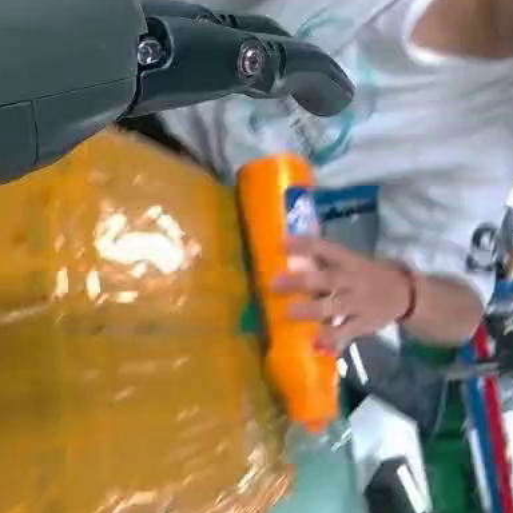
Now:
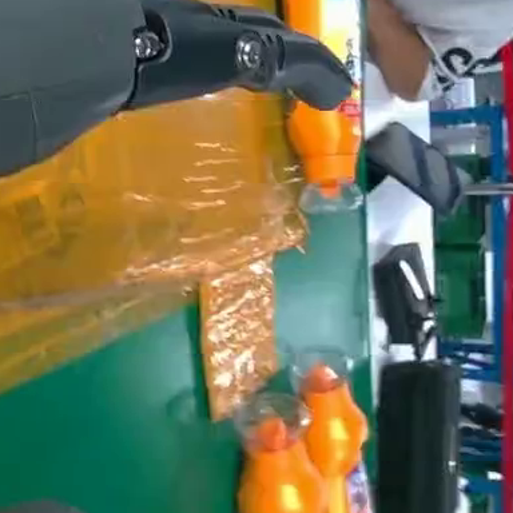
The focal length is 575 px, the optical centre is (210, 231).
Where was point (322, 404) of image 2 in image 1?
out of view
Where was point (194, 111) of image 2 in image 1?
[173, 379]
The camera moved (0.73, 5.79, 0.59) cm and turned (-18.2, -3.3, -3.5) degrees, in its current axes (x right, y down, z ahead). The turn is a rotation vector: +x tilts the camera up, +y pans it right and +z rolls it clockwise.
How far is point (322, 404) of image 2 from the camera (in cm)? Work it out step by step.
Same point in image 1: out of view, so can't triangulate
Depth ≈ 53.9 cm
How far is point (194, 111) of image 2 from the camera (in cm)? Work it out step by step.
Same point in image 1: (173, 379)
Lens distortion: small
With the camera's turn undone = (173, 379) rotated by (18.2, 3.3, 3.5) degrees = (204, 192)
Parallax in y = 192 - 111 = 81 px
Pixels from centre = 192 - 231 = -39 px
Depth = (focal length * move down - pixels from centre * move ahead) / parallax = (575 * 5.79 - (-39) * 0.59) / 81 = (3329.25 - (-23.01)) / 81 = 3352.26 / 81 = 41.4 cm
